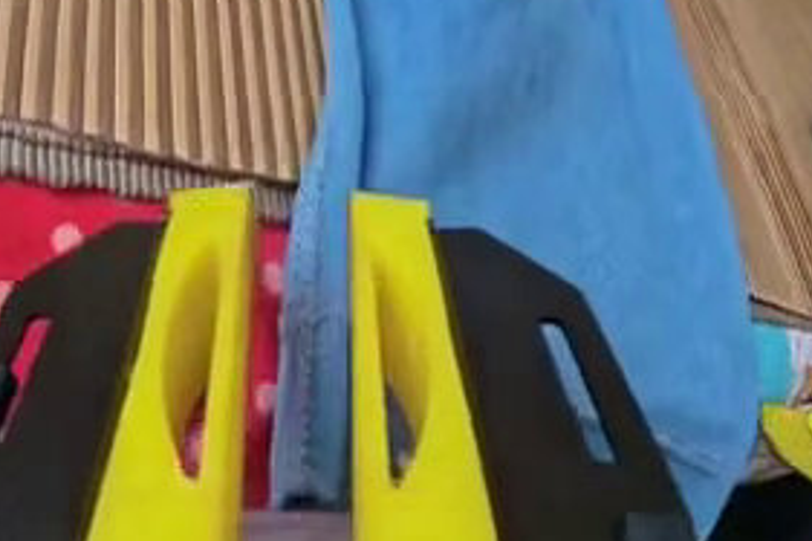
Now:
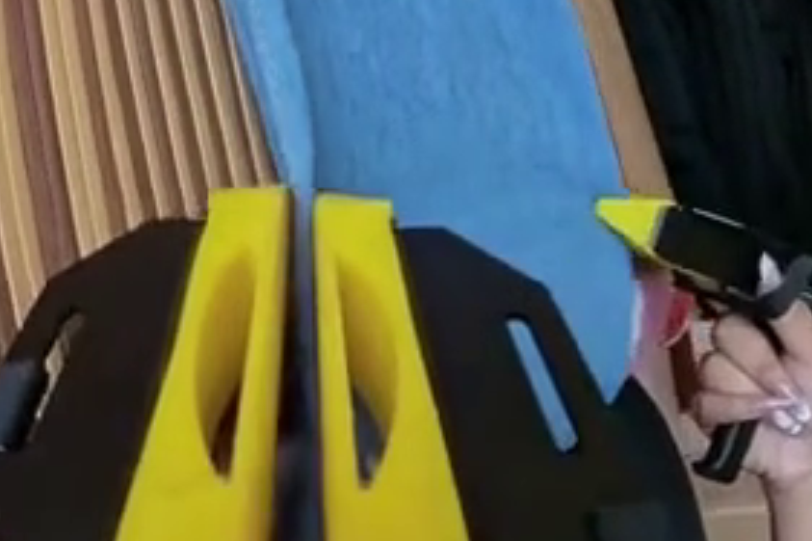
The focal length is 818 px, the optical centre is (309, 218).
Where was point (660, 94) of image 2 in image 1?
out of view
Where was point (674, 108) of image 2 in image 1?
out of view
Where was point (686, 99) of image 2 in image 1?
out of view
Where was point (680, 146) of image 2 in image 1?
out of view
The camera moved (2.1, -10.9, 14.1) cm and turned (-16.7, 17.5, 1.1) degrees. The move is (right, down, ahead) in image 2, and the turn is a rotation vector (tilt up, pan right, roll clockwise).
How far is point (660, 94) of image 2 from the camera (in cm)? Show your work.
Match in image 1: out of view, so can't triangulate
Estimated depth ≈ 55.1 cm
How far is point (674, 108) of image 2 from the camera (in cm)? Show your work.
Match in image 1: out of view, so can't triangulate
Estimated depth ≈ 54.8 cm
